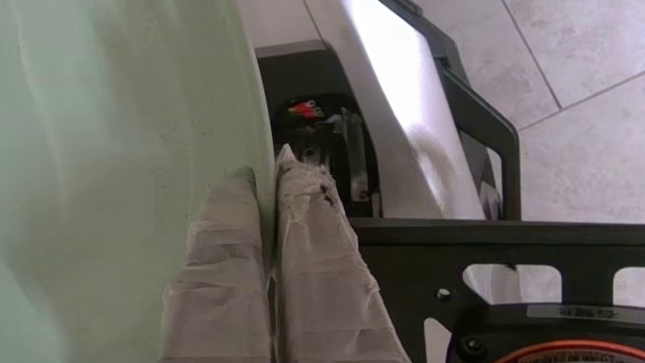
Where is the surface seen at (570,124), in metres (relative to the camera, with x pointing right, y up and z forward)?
(0.310, 0.071, 0.844)

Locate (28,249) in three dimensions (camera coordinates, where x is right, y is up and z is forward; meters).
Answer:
(-0.099, -0.023, 0.192)

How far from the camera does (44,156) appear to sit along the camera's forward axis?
0.595ft

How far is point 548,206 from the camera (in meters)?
0.89

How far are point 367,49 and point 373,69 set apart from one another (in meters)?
0.02

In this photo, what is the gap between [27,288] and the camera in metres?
0.19

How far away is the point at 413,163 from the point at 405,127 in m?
0.04

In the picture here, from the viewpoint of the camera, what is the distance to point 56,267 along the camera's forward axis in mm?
191

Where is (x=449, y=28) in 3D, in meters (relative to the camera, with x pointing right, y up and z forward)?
(0.161, 0.198, 0.846)

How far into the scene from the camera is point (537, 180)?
0.88 metres

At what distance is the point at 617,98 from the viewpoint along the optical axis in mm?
819

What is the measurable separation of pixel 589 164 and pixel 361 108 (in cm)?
36.4

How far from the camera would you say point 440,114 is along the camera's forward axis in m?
0.65

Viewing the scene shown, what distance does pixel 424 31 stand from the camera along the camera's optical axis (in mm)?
637

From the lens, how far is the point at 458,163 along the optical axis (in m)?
0.66
